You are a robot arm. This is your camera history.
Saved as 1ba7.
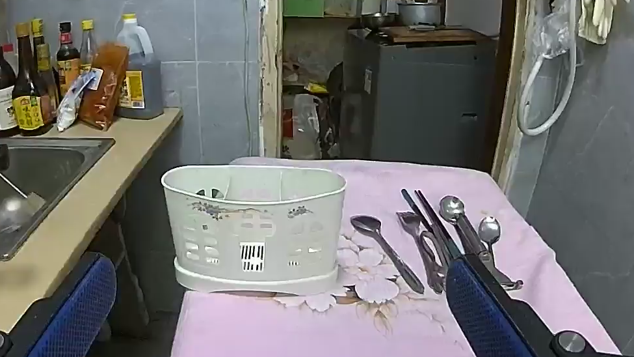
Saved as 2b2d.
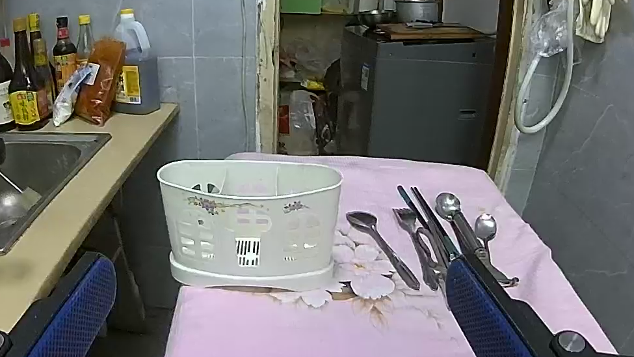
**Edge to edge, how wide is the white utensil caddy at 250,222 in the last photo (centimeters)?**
For the white utensil caddy at 250,222 in the last photo, the width is 17.5 cm.

